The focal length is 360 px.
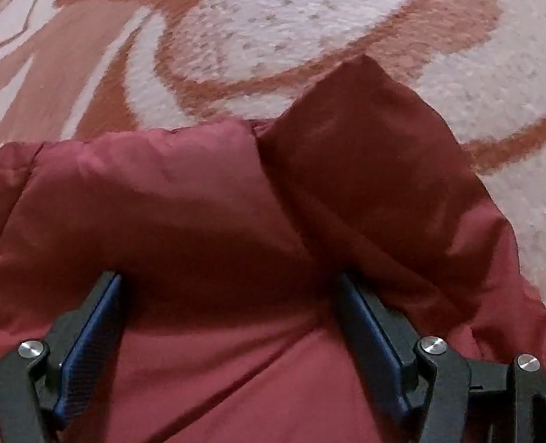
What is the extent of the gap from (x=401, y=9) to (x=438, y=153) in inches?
5.69

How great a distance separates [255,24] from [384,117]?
0.169 meters

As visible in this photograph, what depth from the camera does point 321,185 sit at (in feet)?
0.351

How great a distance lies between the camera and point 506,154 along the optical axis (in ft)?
0.465

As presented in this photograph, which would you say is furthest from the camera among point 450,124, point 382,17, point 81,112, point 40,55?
point 40,55

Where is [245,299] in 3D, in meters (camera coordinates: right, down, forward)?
(-0.009, 0.026, 0.118)

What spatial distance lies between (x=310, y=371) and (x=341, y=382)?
11 mm

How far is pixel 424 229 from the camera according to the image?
0.103 m

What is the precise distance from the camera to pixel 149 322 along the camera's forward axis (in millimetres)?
116

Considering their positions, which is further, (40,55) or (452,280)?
(40,55)

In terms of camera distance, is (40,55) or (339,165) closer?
(339,165)

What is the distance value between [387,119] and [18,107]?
378mm

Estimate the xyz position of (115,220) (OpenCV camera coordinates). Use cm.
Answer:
(-5.2, 0.0, 11.1)

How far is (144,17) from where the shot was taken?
26.7cm

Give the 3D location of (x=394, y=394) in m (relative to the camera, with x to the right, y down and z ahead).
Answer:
(0.029, 0.041, 0.075)

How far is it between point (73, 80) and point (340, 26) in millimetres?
238

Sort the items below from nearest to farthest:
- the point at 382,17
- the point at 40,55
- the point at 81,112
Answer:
1. the point at 382,17
2. the point at 81,112
3. the point at 40,55

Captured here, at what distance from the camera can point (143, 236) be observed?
0.112 meters

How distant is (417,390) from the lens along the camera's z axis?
73 mm

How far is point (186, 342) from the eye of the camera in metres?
0.114

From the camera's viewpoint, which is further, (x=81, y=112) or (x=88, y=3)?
(x=88, y=3)

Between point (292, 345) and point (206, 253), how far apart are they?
4.2cm

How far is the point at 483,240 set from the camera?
100mm
